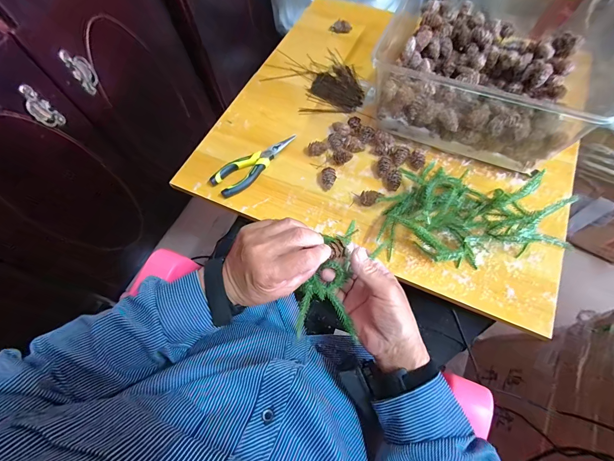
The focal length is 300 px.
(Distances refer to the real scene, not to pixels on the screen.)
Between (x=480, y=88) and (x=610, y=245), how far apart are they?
0.76m

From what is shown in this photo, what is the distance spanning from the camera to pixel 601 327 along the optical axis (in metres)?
0.51

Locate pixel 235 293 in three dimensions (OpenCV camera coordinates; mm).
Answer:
(-78, 69, 325)

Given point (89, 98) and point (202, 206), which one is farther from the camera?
point (202, 206)

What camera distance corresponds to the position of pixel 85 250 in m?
0.83

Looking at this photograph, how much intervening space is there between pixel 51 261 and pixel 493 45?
108.9 cm

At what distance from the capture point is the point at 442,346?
0.42m

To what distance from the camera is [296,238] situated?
1.019 feet

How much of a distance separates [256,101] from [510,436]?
0.79 m

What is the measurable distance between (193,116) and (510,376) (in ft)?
3.56

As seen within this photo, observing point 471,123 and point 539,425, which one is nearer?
point 471,123

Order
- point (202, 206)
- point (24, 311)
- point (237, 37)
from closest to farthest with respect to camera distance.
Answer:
point (24, 311) → point (237, 37) → point (202, 206)

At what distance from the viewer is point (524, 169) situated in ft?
1.49

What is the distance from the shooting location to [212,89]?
0.92 metres

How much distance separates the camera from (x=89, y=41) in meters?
0.60

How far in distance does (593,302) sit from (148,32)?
1.26 meters

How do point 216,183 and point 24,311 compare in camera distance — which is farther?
point 24,311

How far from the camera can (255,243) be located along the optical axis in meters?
0.31

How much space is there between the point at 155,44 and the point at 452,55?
2.254 ft

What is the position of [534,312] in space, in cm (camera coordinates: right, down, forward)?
(29.6, 10.6, 38.6)

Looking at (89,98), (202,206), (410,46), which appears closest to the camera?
(410,46)

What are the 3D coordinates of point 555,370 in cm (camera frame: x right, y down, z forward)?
(44.5, 25.0, 53.0)

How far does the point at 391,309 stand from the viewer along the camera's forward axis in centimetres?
31.5
